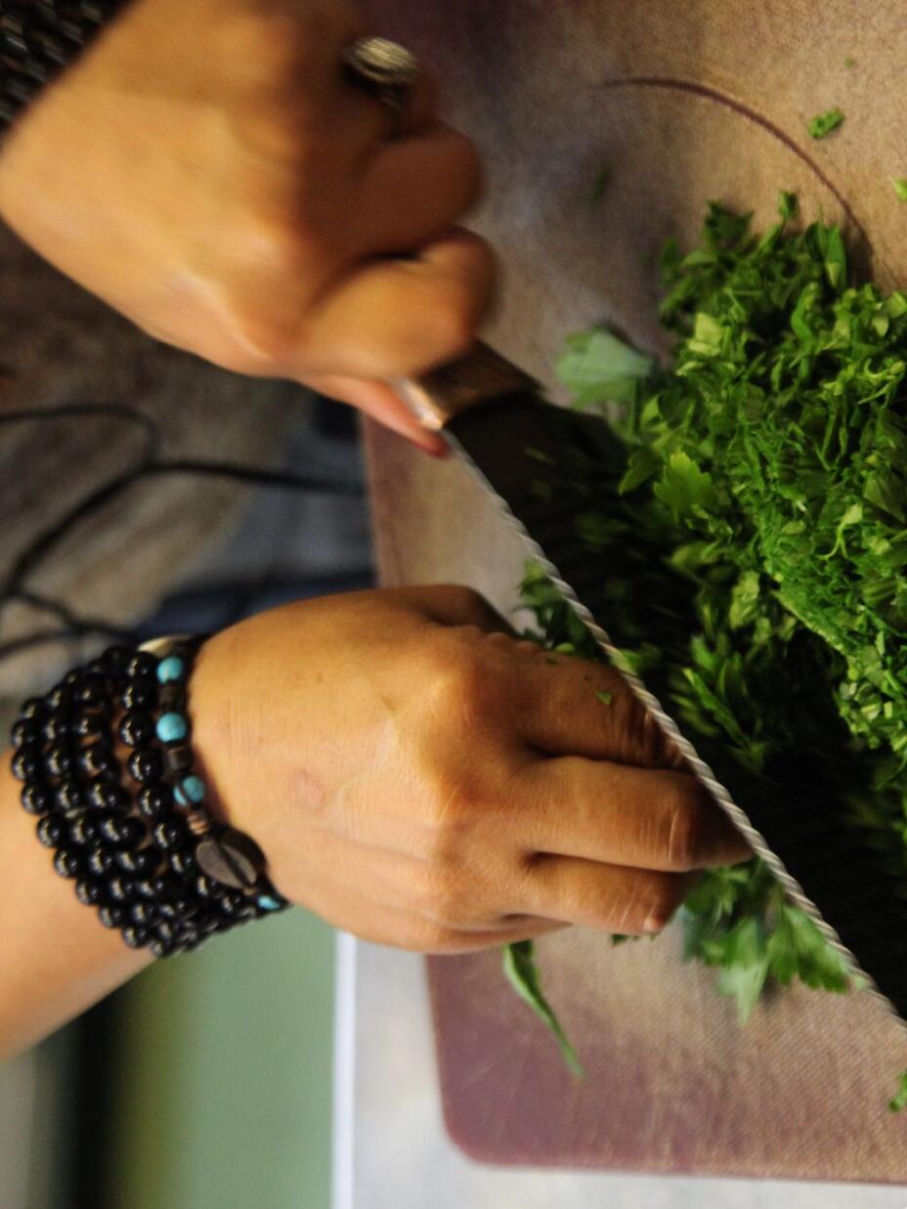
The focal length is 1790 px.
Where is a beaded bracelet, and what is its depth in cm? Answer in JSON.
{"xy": [143, 817], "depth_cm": 40.0}
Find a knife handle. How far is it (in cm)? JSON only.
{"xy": [462, 386], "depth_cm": 38.3}
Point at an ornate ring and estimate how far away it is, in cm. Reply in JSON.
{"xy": [382, 69], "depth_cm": 36.5}
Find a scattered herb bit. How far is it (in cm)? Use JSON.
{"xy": [535, 996], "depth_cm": 44.4}
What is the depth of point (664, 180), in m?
0.436
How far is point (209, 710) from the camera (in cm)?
40.1
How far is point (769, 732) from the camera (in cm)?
36.9
